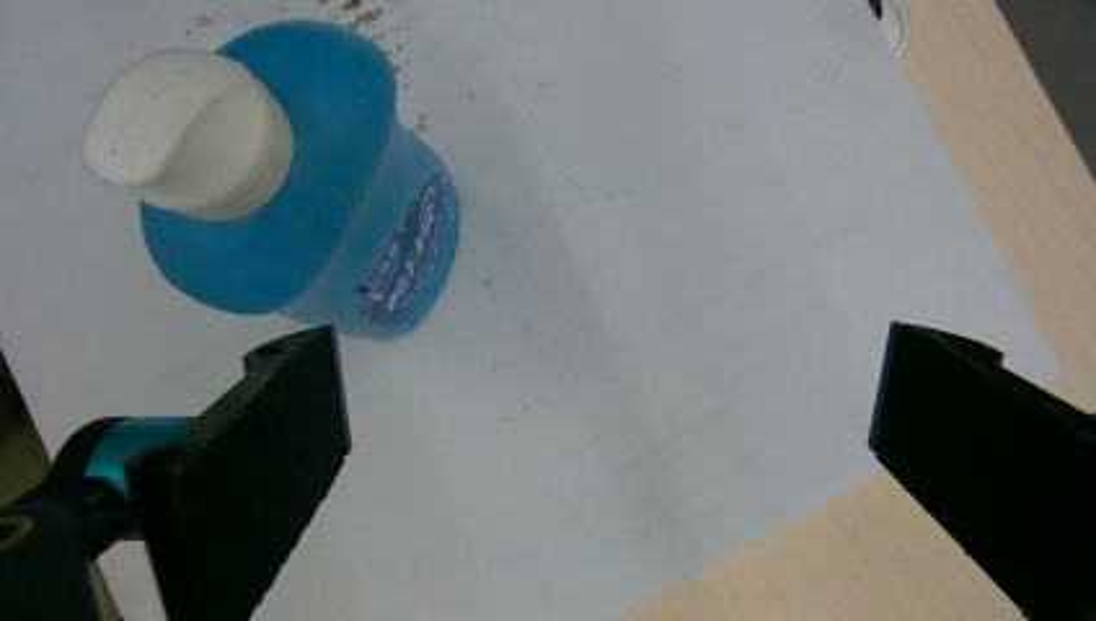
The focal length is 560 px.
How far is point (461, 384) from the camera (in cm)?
29.5
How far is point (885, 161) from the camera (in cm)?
31.1
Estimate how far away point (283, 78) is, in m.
0.13
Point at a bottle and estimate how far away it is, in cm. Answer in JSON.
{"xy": [295, 192], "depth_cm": 12.9}
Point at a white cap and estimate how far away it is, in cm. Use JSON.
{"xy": [187, 143], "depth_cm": 10.1}
